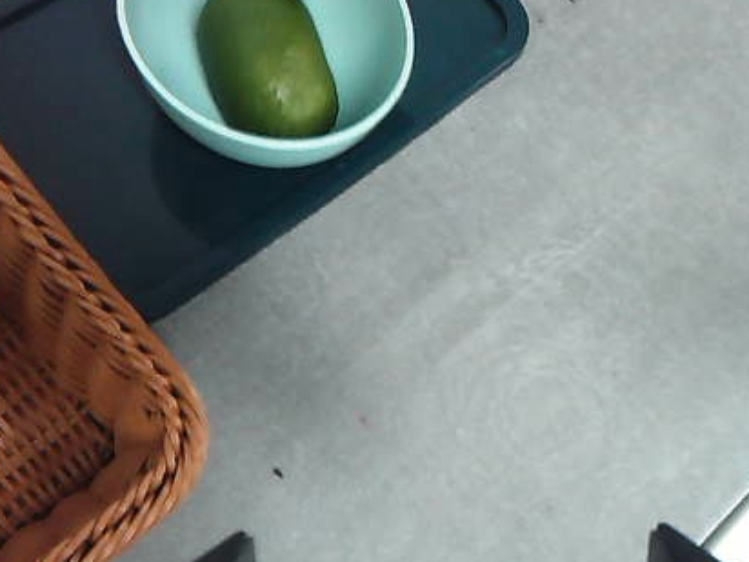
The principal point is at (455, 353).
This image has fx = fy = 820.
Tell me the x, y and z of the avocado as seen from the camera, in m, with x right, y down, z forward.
(-0.083, -0.130, 0.358)

